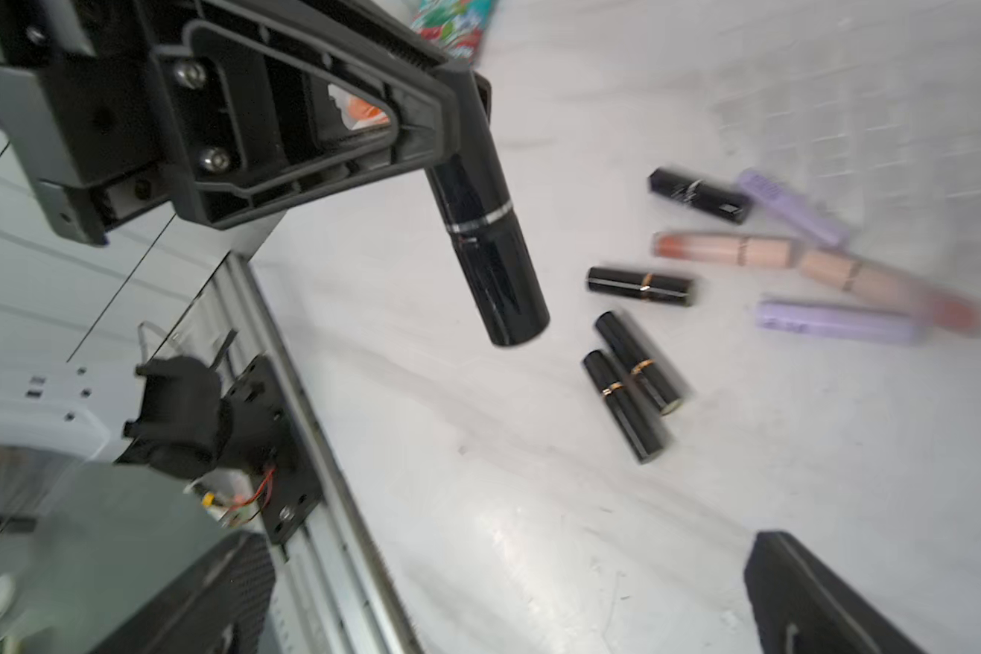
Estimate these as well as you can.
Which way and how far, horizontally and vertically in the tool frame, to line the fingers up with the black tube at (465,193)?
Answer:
left: 0.5 in; up: 1.7 in
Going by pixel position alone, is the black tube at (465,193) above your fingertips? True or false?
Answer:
true
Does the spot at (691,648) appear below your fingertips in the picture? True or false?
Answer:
true
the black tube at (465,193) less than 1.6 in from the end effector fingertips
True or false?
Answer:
false
